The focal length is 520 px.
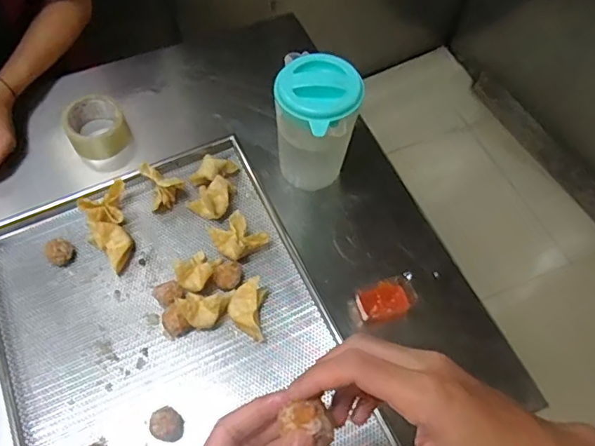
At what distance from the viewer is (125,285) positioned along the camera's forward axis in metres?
0.725

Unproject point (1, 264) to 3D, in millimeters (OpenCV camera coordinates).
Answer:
(-429, 60, 725)

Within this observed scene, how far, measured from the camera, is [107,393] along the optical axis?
65.1cm

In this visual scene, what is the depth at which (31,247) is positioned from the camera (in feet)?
2.447

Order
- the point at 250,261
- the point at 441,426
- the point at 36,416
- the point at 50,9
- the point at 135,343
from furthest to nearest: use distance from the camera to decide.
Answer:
1. the point at 50,9
2. the point at 250,261
3. the point at 135,343
4. the point at 36,416
5. the point at 441,426

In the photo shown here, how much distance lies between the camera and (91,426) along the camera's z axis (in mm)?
626

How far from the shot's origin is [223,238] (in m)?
0.719

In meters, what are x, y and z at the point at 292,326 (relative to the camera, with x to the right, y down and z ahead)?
(-0.007, 0.140, 0.697)

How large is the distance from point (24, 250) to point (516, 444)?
0.692 m

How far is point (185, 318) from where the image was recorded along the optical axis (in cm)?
66.5

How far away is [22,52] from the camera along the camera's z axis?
856mm

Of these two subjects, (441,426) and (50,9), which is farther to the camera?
(50,9)

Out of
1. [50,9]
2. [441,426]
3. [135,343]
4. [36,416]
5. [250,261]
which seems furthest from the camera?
[50,9]

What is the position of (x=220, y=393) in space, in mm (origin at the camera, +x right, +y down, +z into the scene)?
(-101, 223, 668)

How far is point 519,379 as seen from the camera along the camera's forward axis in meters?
0.710

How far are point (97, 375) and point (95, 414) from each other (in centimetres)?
5.0

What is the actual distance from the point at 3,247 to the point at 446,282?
2.149ft

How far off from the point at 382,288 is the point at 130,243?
1.195 feet

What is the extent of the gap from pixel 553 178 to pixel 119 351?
1869mm

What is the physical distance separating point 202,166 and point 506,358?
20.03 inches

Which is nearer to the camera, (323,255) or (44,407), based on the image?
(44,407)

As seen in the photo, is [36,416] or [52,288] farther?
[52,288]

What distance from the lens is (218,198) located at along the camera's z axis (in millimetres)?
748
